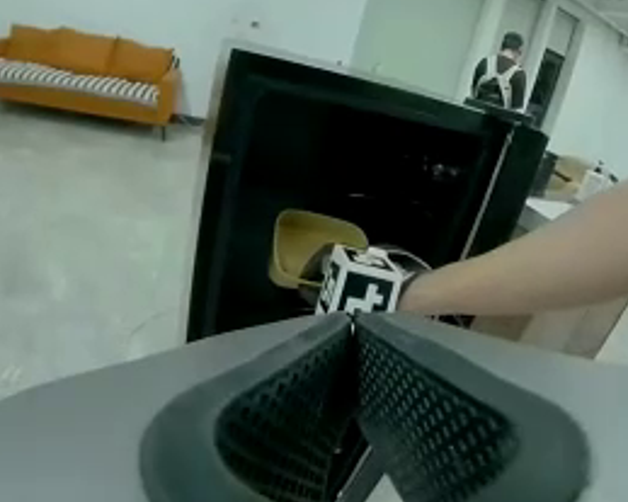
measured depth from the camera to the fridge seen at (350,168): 493 mm.
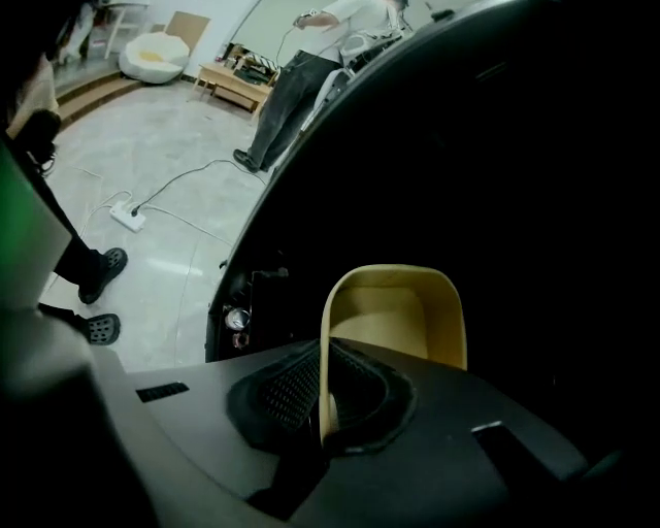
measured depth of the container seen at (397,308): 137 mm.
